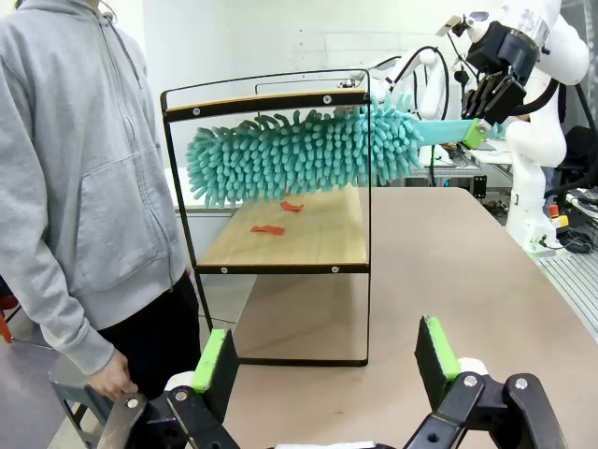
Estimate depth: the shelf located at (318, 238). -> 42.3 cm
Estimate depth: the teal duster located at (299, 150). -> 36.6 cm
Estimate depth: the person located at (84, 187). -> 43.0 cm
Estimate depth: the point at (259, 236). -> 44.4 cm
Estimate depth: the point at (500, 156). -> 192.3 cm
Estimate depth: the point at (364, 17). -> 301.3 cm
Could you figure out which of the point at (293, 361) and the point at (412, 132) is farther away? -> the point at (293, 361)
